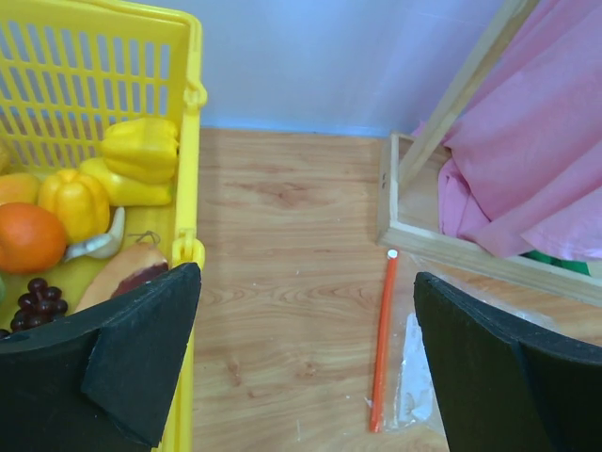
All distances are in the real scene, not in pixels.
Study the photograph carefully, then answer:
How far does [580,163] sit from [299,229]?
0.369 meters

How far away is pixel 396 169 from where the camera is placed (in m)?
0.622

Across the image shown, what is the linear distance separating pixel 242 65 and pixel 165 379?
1.868ft

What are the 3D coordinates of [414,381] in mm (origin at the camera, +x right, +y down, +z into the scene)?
(137, 194, 466)

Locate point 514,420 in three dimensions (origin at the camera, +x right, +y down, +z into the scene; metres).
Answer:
(0.043, 0.040, 0.076)

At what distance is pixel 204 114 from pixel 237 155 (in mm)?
102

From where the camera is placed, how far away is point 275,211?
1.900ft

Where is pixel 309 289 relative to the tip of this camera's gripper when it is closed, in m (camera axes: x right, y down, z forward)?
(0.005, 0.065, 0.364)

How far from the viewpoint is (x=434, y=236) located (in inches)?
21.95

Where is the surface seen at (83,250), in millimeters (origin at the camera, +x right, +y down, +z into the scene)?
(-252, 23, 410)

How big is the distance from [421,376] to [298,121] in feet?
1.595

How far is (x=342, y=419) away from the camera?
0.426 m

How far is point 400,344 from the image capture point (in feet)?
1.639

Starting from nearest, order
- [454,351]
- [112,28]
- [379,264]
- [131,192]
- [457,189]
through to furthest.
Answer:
1. [454,351]
2. [112,28]
3. [131,192]
4. [379,264]
5. [457,189]

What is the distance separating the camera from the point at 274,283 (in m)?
0.506

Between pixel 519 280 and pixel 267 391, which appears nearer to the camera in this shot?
pixel 267 391

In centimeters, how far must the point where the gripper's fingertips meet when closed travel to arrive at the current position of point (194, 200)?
14.6

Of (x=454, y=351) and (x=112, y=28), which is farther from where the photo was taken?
(x=112, y=28)

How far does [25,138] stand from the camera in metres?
0.456

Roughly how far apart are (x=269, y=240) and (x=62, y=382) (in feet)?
1.565

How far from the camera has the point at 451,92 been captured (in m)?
0.485

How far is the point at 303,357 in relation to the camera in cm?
45.7

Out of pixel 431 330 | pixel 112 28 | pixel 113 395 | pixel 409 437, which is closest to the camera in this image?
pixel 113 395

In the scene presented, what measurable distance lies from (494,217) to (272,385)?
0.473m

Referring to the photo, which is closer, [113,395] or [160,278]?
[113,395]

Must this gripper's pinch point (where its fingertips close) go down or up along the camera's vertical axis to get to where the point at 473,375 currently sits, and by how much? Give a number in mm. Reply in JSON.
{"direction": "down", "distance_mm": 19}

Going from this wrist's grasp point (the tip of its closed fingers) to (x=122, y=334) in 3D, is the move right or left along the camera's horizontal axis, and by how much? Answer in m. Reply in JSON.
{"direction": "left", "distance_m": 0.044}
